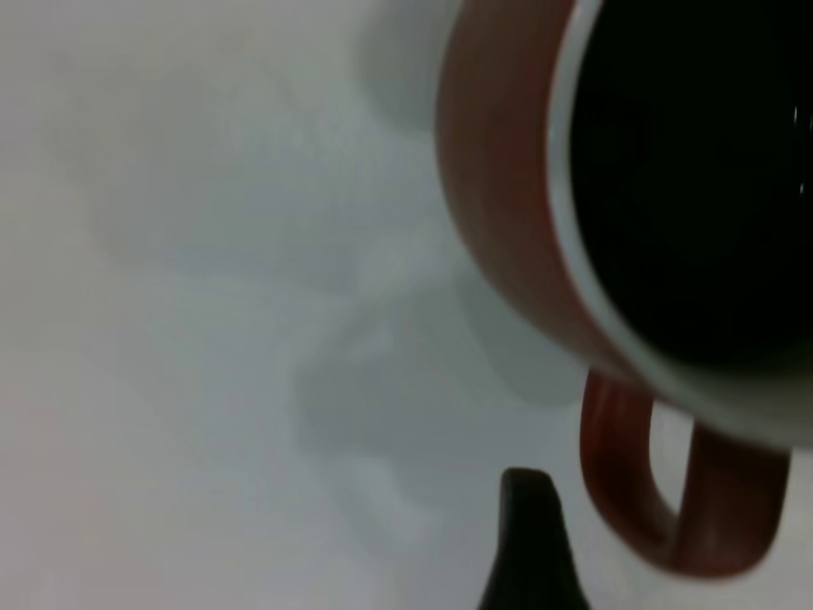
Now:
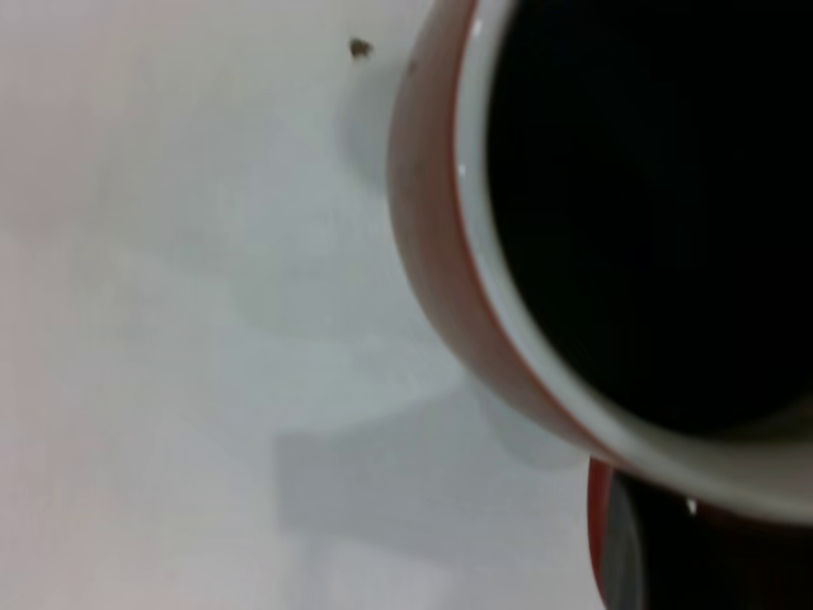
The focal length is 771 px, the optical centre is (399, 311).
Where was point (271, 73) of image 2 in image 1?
out of view
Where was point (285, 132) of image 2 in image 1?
out of view
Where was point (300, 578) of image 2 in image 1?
out of view
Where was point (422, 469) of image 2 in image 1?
out of view
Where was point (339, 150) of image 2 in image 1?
out of view
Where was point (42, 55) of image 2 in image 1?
out of view
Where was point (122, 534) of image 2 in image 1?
out of view
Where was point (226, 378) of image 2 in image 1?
out of view
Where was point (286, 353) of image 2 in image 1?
out of view
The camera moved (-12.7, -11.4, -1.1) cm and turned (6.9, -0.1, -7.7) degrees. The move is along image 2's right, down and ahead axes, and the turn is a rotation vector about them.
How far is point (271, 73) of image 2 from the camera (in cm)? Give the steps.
In image 1: out of view, so can't triangulate
Depth ≈ 16.6 cm
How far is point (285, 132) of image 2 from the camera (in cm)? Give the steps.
In image 1: out of view, so can't triangulate
Depth ≈ 16.7 cm
